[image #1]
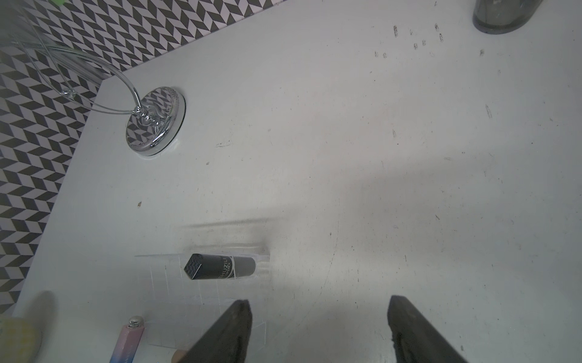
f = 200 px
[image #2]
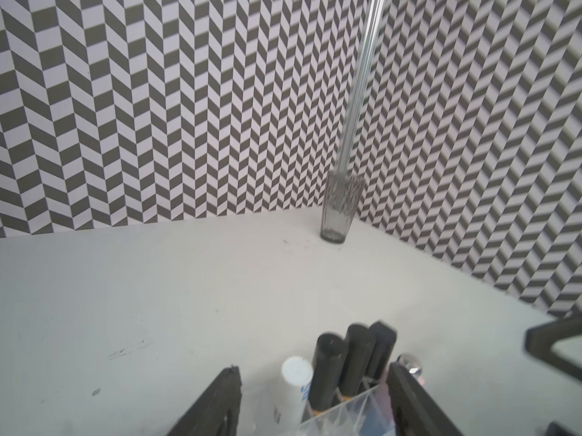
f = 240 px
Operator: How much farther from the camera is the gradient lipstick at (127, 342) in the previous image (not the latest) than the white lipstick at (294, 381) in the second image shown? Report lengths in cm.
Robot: 14.6 cm
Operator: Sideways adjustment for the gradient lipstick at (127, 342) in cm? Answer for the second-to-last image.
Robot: left by 25.6 cm
